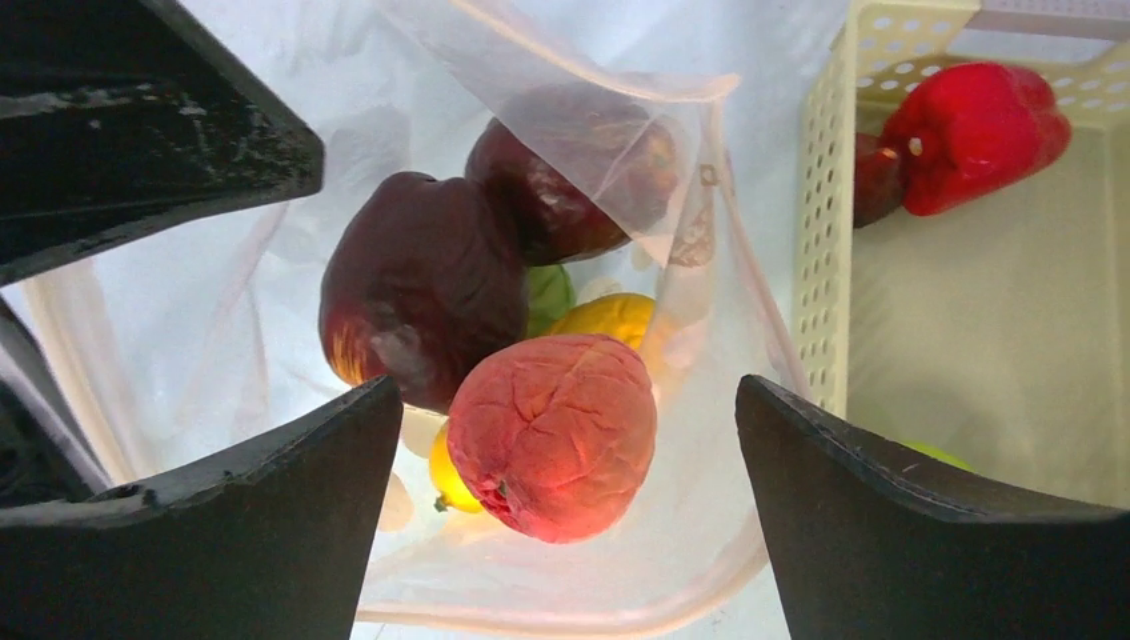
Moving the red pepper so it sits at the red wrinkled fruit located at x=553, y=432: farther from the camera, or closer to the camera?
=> closer
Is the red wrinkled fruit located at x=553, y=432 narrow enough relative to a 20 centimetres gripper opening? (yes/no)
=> yes
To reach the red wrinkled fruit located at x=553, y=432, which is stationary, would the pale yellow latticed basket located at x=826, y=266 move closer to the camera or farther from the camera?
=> closer
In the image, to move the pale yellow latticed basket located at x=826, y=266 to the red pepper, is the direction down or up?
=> up
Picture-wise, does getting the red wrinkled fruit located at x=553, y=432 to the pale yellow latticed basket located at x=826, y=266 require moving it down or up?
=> up
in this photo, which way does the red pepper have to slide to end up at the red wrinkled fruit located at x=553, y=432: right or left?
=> left
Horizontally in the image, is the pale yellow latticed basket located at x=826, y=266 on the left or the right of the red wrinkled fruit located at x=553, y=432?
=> right
